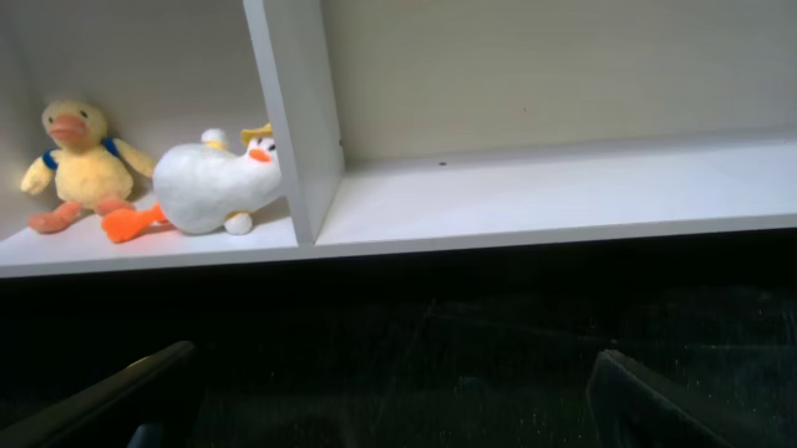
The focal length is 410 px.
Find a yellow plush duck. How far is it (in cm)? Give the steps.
Location: (84, 166)
Endpoints: (73, 221), (105, 118)
Size in the image = √((105 − 73)² + (221 − 118)²) = 108 px
Actual size ≈ 11.1 cm
Distance = focal length × actual size / size in the image = 410 × 11.1 / 108 = 42.1 cm
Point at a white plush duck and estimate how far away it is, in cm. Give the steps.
Location: (214, 184)
Endpoints: (187, 144), (194, 233)
Size in the image = √((194 − 187)² + (233 − 144)²) = 89 px
Actual size ≈ 7.6 cm
Distance = focal length × actual size / size in the image = 410 × 7.6 / 89 = 35.0 cm
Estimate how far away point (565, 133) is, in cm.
46.4
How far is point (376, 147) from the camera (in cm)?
47.9
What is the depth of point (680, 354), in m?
0.303
